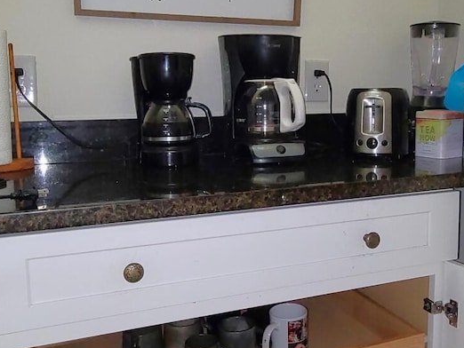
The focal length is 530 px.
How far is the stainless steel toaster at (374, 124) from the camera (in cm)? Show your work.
Endpoints: (376, 88), (376, 161)
Physical size: about 17.5 cm
Size in the image = 161 - 88 = 73 px
Distance = focal length * physical size / size in the image = 530 * 17.5 / 73 = 127.1 cm
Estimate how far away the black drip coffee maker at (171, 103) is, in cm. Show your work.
Endpoints: (167, 52), (179, 167)
Physical size: about 25.9 cm
Size in the image = sqrt((179 - 167)^2 + (167 - 52)^2) = 116 px
Distance = focal length * physical size / size in the image = 530 * 25.9 / 116 = 118.3 cm
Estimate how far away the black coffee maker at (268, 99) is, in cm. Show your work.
Endpoints: (259, 34), (269, 164)
Physical size: about 31.2 cm
Size in the image = sqrt((269 - 259)^2 + (164 - 34)^2) = 130 px
Distance = focal length * physical size / size in the image = 530 * 31.2 / 130 = 127.2 cm
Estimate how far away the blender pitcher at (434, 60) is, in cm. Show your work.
Endpoints: (435, 21), (435, 108)
Physical size: about 27.6 cm
Size in the image = 108 - 21 = 87 px
Distance = focal length * physical size / size in the image = 530 * 27.6 / 87 = 168.1 cm
